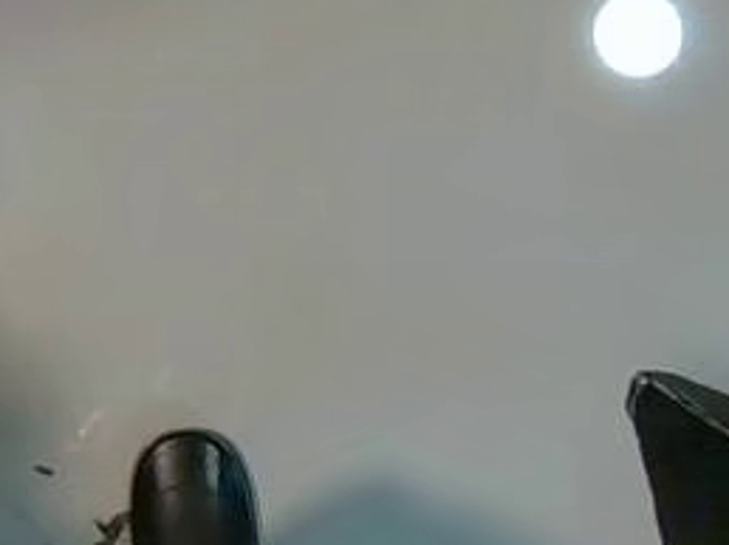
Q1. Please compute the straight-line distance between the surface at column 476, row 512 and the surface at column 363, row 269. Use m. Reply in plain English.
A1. distance from the surface at column 476, row 512 to the surface at column 363, row 269 is roughly 0.155 m

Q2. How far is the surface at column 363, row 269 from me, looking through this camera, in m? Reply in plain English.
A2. From where the picture was taken, the surface at column 363, row 269 is about 0.671 m away.

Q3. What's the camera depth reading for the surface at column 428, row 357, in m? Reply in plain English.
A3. The surface at column 428, row 357 is at a depth of 0.672 m.

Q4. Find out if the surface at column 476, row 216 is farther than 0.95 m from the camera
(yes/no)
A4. No

